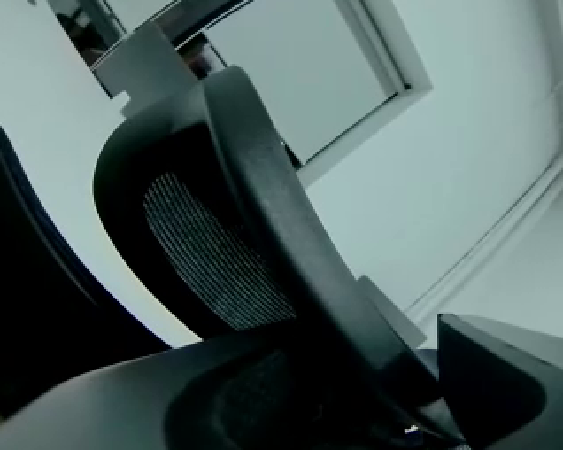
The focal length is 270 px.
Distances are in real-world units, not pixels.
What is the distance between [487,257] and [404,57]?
1425mm

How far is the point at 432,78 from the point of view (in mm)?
921

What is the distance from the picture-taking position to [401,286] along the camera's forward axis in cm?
140.1

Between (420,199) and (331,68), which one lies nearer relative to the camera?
(331,68)

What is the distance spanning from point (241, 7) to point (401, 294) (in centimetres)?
162.3

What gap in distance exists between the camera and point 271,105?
108.9 cm

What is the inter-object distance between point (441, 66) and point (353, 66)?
1.345 ft

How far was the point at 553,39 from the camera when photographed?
836mm

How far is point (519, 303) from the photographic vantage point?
123.5 centimetres

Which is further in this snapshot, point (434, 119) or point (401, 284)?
point (401, 284)

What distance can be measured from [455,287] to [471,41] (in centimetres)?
148.9

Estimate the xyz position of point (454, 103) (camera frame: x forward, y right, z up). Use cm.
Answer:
(98.3, 77.9, 57.1)

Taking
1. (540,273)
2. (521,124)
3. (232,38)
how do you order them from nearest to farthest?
(232,38), (521,124), (540,273)

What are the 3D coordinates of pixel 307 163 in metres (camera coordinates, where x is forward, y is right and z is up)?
(1.214, 0.109, 0.278)

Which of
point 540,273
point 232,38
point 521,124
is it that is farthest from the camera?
point 540,273

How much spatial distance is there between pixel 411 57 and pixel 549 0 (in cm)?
114.8

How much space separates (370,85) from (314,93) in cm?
27.9

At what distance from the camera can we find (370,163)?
105.8 centimetres

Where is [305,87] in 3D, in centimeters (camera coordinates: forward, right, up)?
(106.8, 7.5, 58.4)

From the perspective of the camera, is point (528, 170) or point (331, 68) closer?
point (331, 68)

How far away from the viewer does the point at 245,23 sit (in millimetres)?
927

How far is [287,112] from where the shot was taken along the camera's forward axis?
3.634 feet

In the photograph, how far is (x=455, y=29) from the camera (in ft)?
2.697
